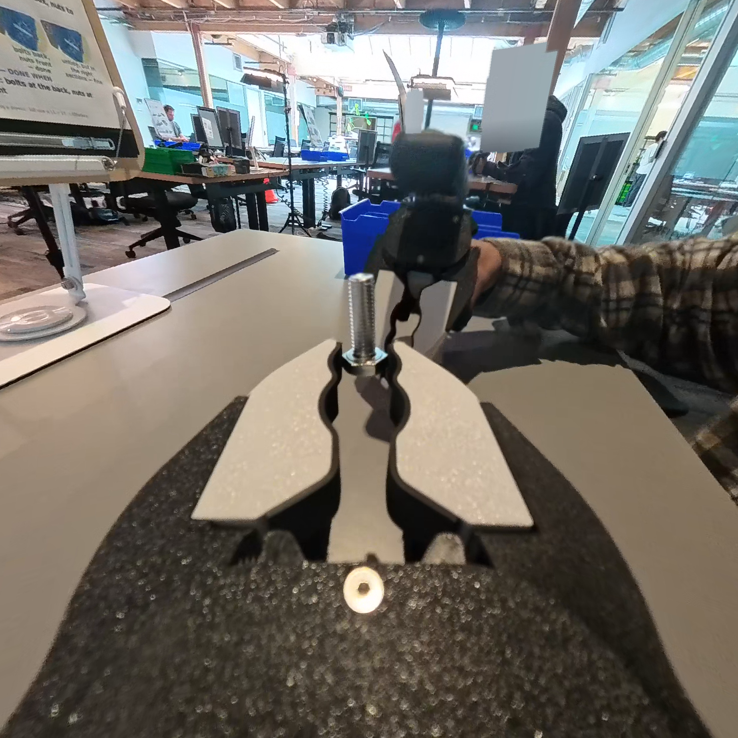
The distance separating the surface at (236,289) and the surface at (164,489) is roughly 472 millimeters.
Relative to the camera, the surface at (236,289) sits at a depth of 487 millimeters.
From where the picture was taken, the surface at (488,500) is about 68 millimeters away.
The surface at (256,374) has a depth from the camera of 313 millimeters.
The camera's distance to the surface at (330,205) is greater than its distance to the surface at (171,310) by 4410 millimeters.
Taking depth into account, the surface at (256,374) and the surface at (171,310) are 191 millimeters apart.
Straight-line distance, the surface at (725,593) to the surface at (488,500): 225 millimeters.
